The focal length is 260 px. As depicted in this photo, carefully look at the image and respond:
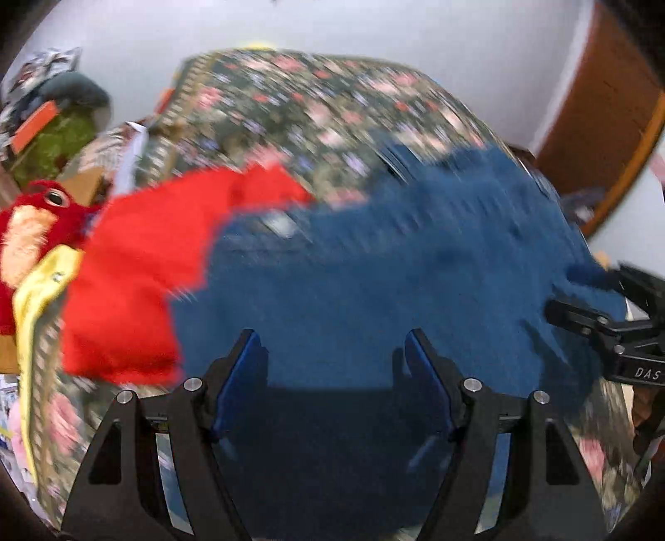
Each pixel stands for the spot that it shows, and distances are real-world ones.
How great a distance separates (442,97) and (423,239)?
1.362 ft

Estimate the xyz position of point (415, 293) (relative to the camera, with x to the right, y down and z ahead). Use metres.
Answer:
(0.052, 0.016, 0.155)

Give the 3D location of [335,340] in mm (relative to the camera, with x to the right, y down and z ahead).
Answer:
(1, 41, 141)

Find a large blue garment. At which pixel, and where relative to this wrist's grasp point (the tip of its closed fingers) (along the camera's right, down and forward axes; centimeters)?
[374, 271], offset (2.6, -3.3, 2.8)

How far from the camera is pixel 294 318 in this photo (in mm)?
144

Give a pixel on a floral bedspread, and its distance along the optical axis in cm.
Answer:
(312, 104), 36.9 cm

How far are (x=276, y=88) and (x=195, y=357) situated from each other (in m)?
0.42

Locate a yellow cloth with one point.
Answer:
(42, 283)

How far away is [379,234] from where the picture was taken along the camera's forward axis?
0.547 feet

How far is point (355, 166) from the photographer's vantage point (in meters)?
0.26

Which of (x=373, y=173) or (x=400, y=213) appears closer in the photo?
(x=400, y=213)

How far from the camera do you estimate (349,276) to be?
6.17 inches

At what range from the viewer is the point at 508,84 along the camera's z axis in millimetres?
1055

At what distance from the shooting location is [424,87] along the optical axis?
40.0 cm

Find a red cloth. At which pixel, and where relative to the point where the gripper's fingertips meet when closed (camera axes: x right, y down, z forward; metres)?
[145,271], offset (-0.149, -0.033, 0.033)

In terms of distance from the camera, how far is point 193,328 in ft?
0.46

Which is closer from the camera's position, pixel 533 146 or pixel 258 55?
pixel 258 55

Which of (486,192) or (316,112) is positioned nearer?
(486,192)

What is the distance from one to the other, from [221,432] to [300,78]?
52.2cm

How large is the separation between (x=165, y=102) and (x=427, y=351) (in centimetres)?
50.3

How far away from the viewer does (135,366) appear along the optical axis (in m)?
0.15

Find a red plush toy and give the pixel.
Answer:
[29,232]
